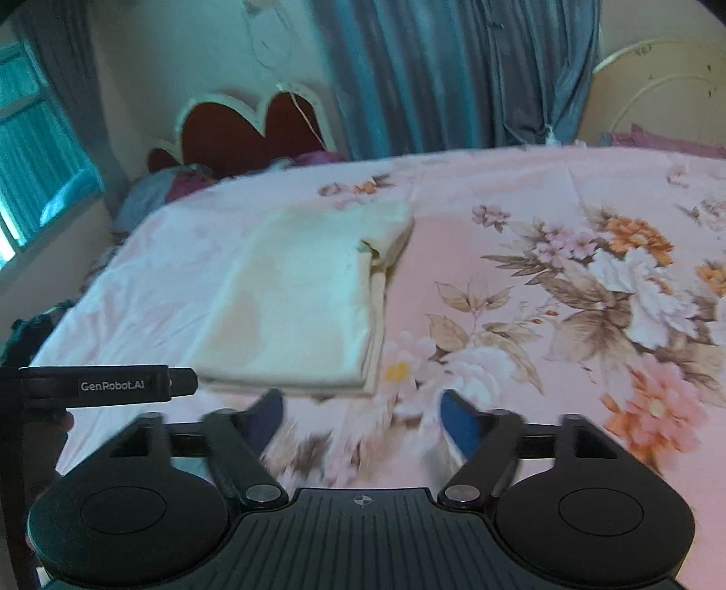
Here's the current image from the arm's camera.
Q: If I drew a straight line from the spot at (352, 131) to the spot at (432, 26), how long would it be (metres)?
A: Best guess: 0.691 m.
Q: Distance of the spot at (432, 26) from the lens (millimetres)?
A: It's about 1071 mm away.
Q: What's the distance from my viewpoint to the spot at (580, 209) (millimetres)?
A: I'd say 350 mm.
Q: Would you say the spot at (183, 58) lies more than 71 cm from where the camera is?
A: Yes.
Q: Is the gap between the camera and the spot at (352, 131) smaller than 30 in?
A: No.
